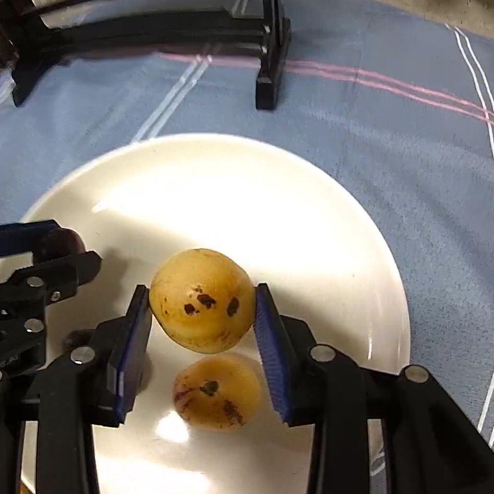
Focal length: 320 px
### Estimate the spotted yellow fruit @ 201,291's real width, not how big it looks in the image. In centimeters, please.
about 3.5 centimetres

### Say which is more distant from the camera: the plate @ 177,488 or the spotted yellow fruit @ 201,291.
the plate

